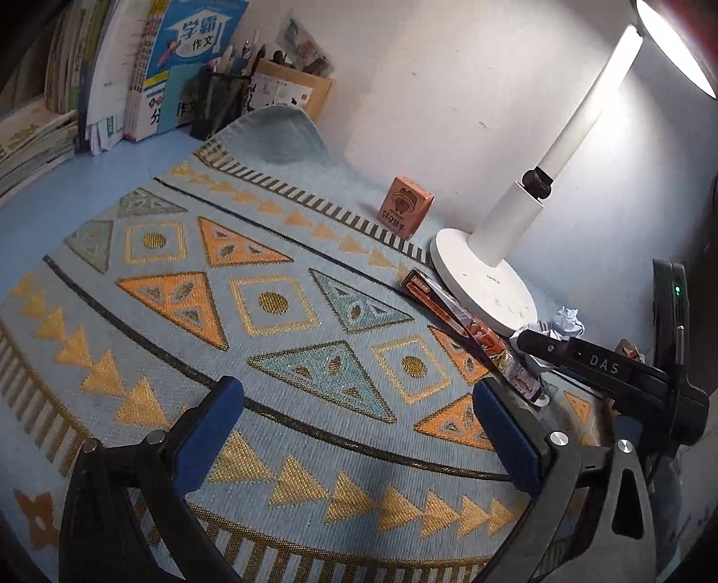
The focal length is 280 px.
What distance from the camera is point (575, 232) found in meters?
0.318

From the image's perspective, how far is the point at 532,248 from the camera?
1.175 feet

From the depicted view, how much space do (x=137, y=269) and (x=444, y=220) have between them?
0.365 meters

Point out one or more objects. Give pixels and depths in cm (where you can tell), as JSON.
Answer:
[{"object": "orange box", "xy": [404, 211], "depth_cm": 26.8}, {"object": "books", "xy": [147, 68]}]

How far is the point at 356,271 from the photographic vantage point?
0.219 meters

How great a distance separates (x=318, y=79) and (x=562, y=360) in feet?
1.116

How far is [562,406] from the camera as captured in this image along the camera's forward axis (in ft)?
0.718

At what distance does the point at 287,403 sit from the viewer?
5.07 inches

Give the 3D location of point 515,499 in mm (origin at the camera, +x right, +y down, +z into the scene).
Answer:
(112, 141, 131)

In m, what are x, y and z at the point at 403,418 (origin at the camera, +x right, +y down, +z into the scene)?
(0.028, 0.070, 0.149)

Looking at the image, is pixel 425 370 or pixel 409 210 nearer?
pixel 425 370

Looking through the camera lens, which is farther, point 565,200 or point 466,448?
point 565,200

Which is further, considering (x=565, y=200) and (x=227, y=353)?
(x=565, y=200)

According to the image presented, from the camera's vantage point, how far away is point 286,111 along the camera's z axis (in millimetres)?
235

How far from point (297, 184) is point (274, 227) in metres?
0.091

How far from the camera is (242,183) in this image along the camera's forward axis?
0.239 m

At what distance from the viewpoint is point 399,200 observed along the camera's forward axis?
0.265 m

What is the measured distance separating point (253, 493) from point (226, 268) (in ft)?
0.442
